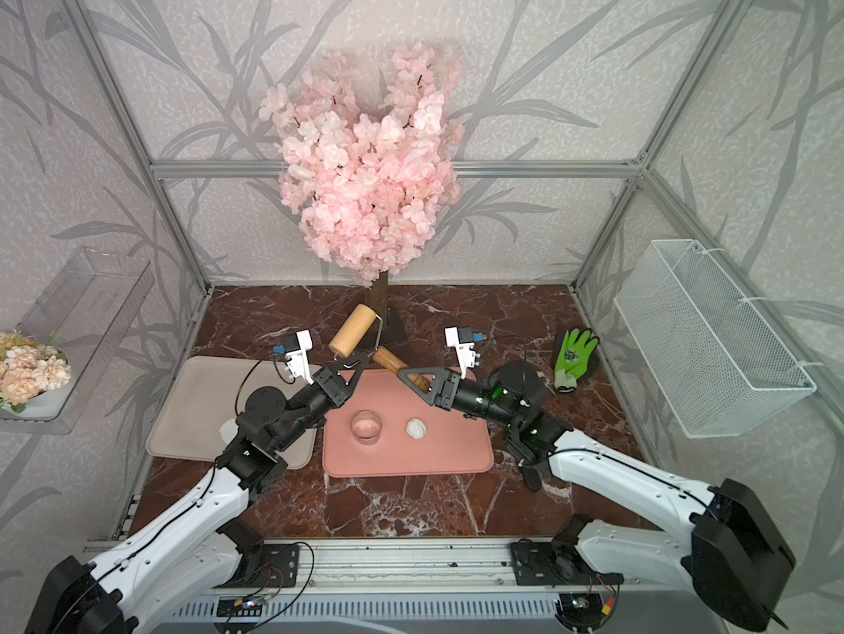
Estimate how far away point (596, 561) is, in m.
0.614
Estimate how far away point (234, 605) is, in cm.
71.4
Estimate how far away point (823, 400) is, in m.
0.573
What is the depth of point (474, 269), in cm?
124.3
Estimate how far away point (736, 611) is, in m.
0.417
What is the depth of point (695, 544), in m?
0.416
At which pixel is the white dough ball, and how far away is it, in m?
(416, 429), 0.899 m
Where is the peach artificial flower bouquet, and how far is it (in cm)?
(10, 369), 50.5 cm
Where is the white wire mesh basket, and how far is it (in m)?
(722, 374), 0.625 m
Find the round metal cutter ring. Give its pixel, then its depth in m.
(366, 425), 0.927 m
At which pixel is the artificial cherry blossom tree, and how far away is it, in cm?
(368, 187), 64.4 cm
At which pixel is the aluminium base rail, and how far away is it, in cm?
(344, 588), 73.7 cm
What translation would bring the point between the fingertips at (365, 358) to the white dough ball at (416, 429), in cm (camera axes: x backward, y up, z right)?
-20.9, -18.2, 11.0
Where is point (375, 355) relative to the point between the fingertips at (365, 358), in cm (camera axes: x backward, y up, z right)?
-0.1, 0.6, 1.7
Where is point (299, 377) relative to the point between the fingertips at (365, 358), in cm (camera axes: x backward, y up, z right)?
3.7, -2.8, -10.8
